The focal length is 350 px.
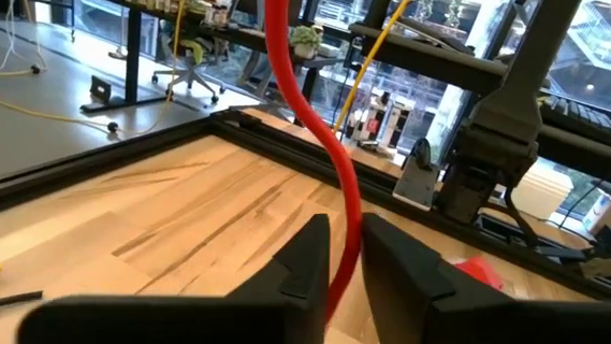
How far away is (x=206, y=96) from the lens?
3275 millimetres

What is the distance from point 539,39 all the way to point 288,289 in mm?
440

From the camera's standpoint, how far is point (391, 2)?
0.862 metres

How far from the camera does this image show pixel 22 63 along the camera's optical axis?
277.9 centimetres

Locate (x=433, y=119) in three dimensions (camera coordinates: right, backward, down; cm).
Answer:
(112.2, -304.9, -45.8)

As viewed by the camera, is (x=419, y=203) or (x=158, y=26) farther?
(x=158, y=26)

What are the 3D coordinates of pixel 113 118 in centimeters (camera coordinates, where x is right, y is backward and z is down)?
(-131.9, -236.6, -36.5)

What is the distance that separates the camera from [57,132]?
2002mm

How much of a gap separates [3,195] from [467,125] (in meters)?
0.455

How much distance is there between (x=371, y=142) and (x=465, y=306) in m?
3.120

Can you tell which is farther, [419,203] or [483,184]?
[419,203]

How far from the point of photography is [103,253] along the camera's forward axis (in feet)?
0.879

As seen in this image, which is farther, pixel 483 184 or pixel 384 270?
pixel 483 184

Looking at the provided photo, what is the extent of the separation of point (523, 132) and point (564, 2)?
14.0 centimetres

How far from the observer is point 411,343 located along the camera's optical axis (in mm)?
63

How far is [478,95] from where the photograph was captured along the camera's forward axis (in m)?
0.750

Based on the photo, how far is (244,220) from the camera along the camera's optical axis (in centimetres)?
35.5
